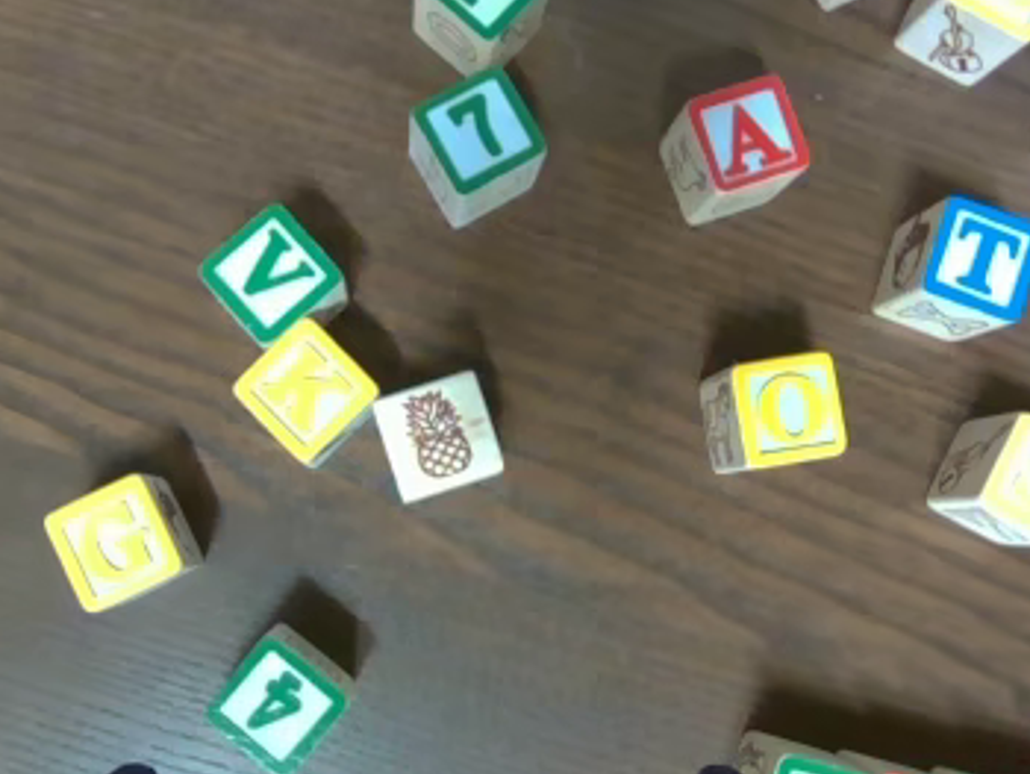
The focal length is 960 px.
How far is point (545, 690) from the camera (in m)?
0.29
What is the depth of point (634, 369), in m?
0.30
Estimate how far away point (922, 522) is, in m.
0.30
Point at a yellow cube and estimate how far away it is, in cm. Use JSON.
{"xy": [122, 537], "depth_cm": 26.4}
